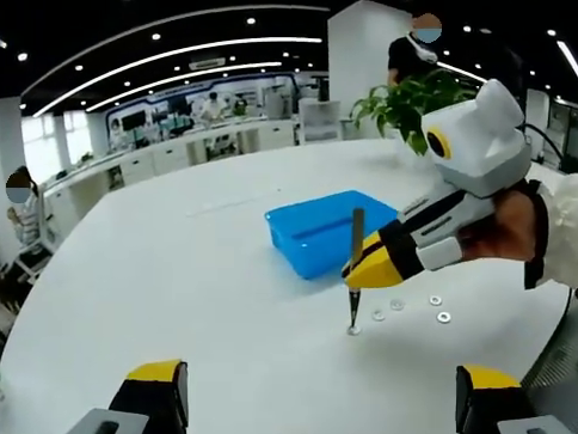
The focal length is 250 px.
Input: Using depth, how far is point column 409, row 276 from point column 520, row 220? In m, please. Roughly is fine. Number only.
Output: 0.1
Input: Looking at this photo, what's the depth of point column 380, row 75? In m, please. Roughly is fine. Number only.
Output: 2.6
Input: what depth is point column 259, row 127 at
In m, please. Roughly is fine. Number only.
Output: 2.6
